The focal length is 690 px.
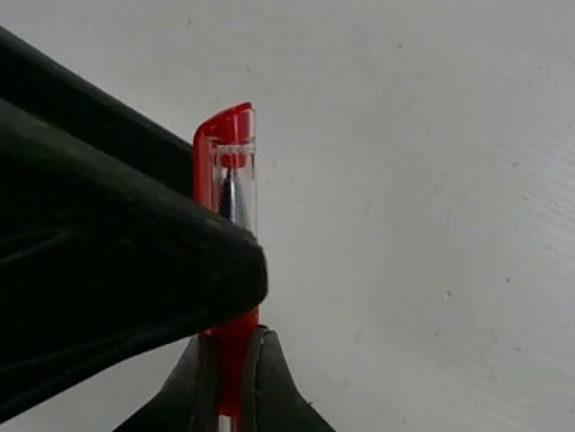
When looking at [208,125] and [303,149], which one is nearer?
[208,125]

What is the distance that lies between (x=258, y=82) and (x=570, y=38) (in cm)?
12.1

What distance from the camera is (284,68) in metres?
0.287

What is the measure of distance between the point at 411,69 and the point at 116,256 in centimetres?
19.0

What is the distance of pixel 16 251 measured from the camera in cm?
9.7

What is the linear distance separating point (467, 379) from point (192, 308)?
6.09 inches

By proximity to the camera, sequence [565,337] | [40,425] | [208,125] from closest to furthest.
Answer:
[208,125]
[565,337]
[40,425]

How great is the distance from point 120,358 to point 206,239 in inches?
0.98

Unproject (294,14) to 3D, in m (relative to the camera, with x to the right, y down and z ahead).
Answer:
(0.003, -0.083, 0.290)

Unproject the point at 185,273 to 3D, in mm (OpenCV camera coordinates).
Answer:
(-16, 9, 110)

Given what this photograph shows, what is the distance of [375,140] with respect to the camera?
0.878ft

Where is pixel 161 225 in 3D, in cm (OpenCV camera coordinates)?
(-1.9, 0.2, 10.4)

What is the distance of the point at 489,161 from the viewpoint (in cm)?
25.1

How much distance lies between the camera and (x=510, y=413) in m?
0.232

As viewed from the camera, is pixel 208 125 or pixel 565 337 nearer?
pixel 208 125

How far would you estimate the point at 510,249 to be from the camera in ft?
0.797

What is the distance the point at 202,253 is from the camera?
0.109m

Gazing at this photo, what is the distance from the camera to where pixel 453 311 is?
0.805 ft

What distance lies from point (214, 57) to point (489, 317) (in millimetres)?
157

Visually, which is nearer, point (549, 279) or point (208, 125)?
point (208, 125)

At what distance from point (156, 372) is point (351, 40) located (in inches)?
6.20

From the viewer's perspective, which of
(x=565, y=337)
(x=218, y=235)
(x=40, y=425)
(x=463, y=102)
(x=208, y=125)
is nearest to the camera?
(x=218, y=235)

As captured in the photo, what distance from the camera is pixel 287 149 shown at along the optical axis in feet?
0.918
